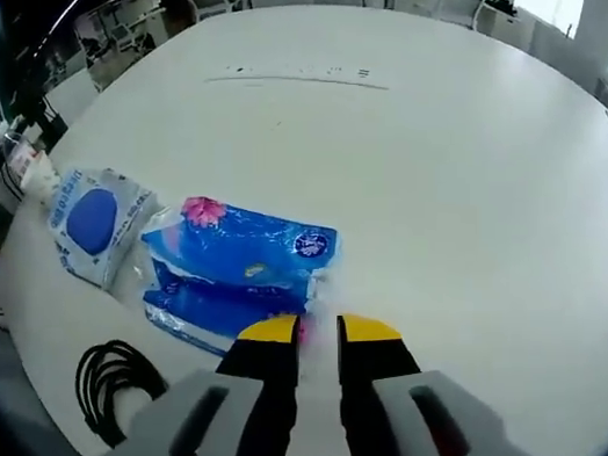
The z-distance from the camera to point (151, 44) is 265.4 cm.
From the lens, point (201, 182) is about 21.7 cm away.
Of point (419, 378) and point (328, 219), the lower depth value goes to point (419, 378).
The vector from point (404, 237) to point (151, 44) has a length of 475.4 cm.
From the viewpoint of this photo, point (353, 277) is 16.3 cm away.
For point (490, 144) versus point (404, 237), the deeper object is point (490, 144).
